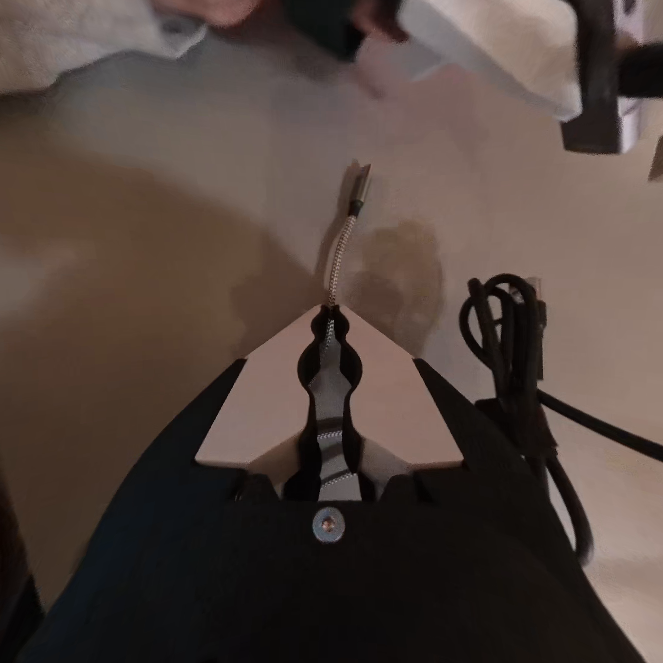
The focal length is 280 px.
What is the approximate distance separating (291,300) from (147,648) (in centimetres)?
13.3

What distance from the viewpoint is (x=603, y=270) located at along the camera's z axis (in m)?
0.172

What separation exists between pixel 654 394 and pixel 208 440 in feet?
0.824

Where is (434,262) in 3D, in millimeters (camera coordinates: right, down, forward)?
(60, -41, 163)

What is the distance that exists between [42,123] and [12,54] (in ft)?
0.087

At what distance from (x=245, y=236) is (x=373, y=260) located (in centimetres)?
7.3

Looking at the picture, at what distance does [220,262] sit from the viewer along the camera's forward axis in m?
0.153

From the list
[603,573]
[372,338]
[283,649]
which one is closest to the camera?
[283,649]

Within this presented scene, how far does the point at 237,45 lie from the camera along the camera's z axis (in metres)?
0.158

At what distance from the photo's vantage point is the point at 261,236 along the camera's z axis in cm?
15.6

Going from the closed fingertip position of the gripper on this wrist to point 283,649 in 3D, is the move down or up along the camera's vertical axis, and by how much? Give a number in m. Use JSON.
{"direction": "down", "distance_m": 0.056}

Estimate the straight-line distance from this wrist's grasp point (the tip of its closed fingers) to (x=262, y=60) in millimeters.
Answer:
147

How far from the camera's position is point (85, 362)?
14.5cm

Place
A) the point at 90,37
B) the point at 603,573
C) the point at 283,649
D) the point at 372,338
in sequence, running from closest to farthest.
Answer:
the point at 283,649
the point at 372,338
the point at 90,37
the point at 603,573

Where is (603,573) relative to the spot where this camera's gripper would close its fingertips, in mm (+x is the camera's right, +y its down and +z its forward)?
(160, 155, 10)

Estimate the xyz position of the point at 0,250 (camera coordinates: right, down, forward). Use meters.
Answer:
(-0.170, -0.041, 0.143)

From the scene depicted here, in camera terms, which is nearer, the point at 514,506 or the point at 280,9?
the point at 514,506

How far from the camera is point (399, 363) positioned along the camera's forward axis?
0.094m

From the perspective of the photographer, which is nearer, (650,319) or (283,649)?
(283,649)

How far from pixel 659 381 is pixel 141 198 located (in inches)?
12.71

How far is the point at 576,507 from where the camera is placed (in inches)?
4.15

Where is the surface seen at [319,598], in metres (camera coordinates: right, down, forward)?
(-0.002, 0.040, 0.042)

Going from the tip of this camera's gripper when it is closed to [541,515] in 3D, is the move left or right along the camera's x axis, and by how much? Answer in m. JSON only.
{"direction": "right", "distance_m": 0.042}

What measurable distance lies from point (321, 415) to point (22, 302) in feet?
0.543

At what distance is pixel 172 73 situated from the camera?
154 mm

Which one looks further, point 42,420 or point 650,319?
point 650,319

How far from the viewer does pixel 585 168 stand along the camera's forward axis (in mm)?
173
